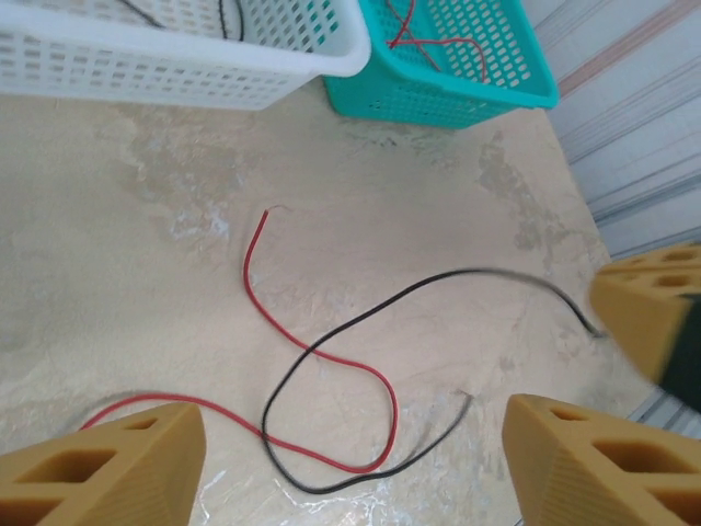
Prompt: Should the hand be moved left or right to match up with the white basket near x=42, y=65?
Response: left

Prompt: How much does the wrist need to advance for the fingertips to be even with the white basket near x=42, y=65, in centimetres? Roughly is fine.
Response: 18

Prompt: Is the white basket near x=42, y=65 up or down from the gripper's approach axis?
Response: up

